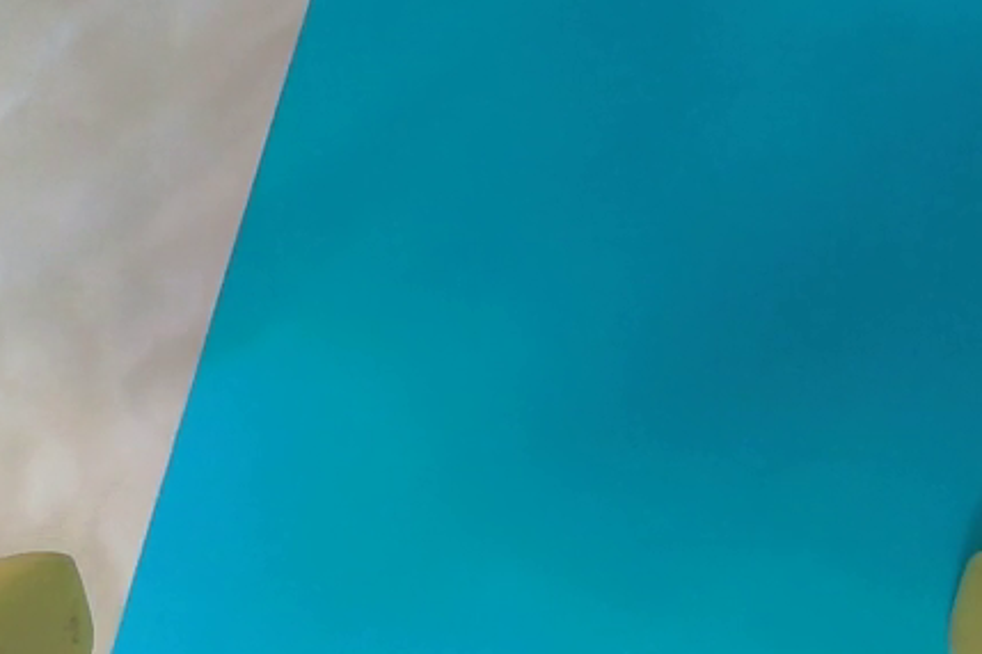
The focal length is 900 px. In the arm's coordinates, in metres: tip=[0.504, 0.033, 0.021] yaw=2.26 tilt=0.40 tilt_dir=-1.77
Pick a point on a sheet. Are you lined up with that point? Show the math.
Sheet: at (747, 227)
Going straight down, the gripper lands at: (545, 555)
Gap right in the picture ≈ 0.021 m
Gap up in the picture ≈ 0.038 m
Picture right, in the arm's axes = (cos(yaw), sin(yaw)) = (cos(2.26), sin(2.26)) = (-0.636, 0.772)
Picture up, in the arm's axes = (-sin(yaw), cos(yaw)) = (-0.772, -0.636)
Move = gap right * picture right + gap up * picture up = 0.021 * (-0.636, 0.772) + 0.038 * (-0.772, -0.636) = (-0.043, -0.008) m
New position = tip + move = (0.504, 0.033) + (-0.043, -0.008) = (0.461, 0.025) m
Distance to move = sqrt((-0.043)^2 + (-0.008)^2) = 0.044 m
Lined up (within 0.02 m)? 0.044 >= 0.02, so no
